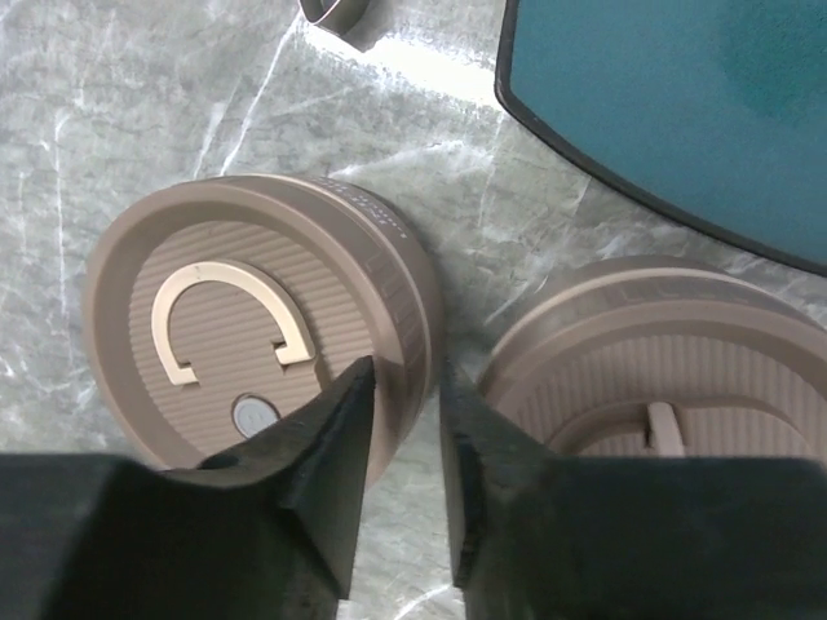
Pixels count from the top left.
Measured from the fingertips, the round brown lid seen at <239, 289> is 2 in away.
